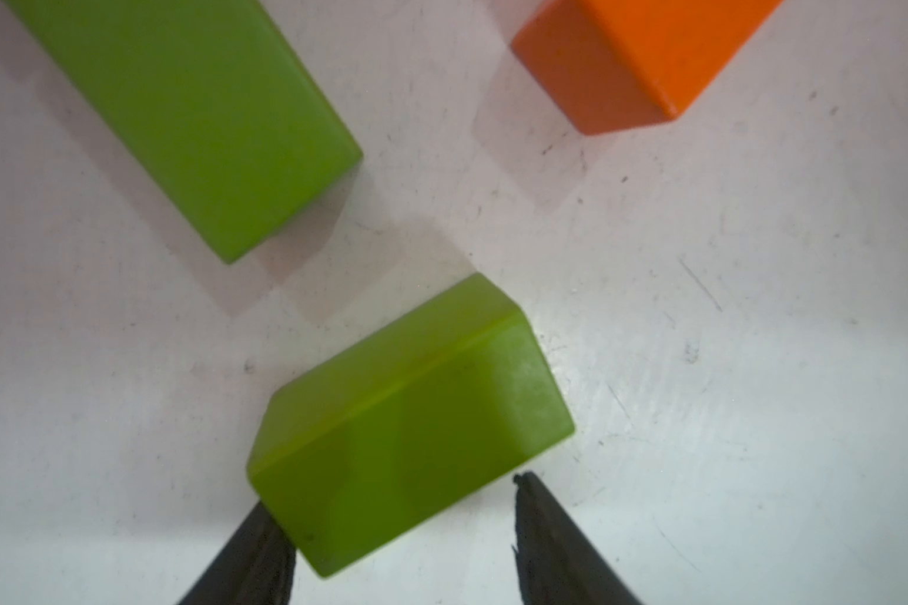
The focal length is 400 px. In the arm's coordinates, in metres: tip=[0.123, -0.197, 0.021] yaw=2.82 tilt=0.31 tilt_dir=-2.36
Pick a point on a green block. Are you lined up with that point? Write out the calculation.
Green block: pixel (136, 3)
Going straight down, the gripper lands at: (402, 493)
Error right in the image ≈ -0.043 m
Error up in the image ≈ 0.093 m
Image right, in the arm's axes = (cos(yaw), sin(yaw)) = (cos(2.82), sin(2.82)) = (-0.949, 0.316)
Image up, in the arm's axes = (-sin(yaw), cos(yaw)) = (-0.316, -0.949)
Move = error right × image right + error up × image up = -0.043 × (-0.949, 0.316) + 0.093 × (-0.316, -0.949) = (0.011, -0.102) m
Target = tip + move = (0.123, -0.197) + (0.011, -0.102) = (0.134, -0.299) m
Length of the move = √(0.011² + (-0.102)²) = 0.103 m
Lined up (within 0.02 m)? 0.103 ≥ 0.02, so no
